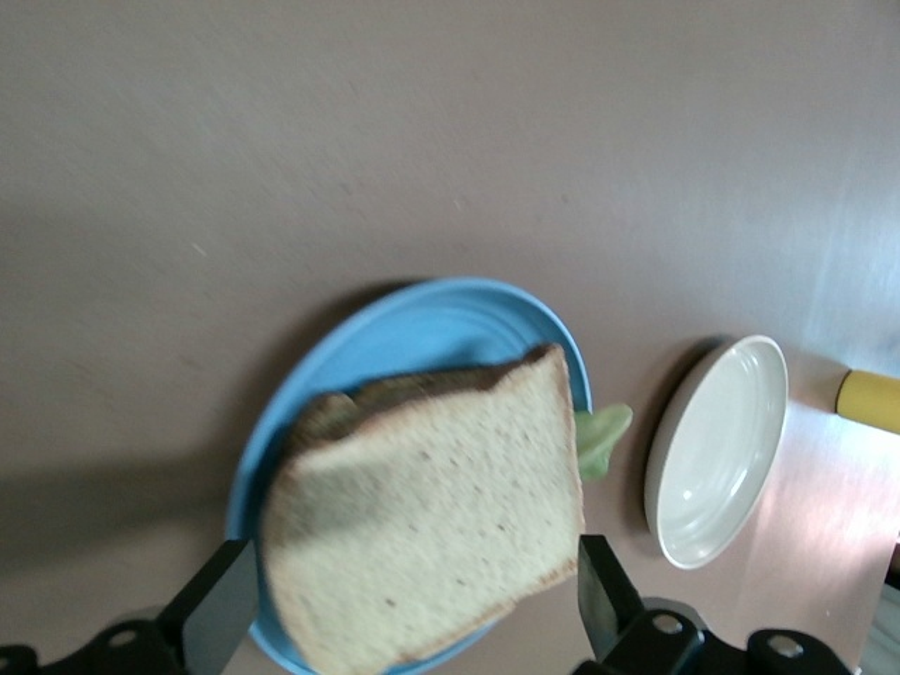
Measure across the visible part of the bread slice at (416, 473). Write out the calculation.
Actual size ≈ 12.5 cm
Edge pixels: (396, 381), (453, 641)
Apparent size = sqrt((453 - 396)^2 + (641 - 381)^2) = 266 px
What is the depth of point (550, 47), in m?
0.27
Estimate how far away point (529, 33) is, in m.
0.26
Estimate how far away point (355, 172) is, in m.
0.22
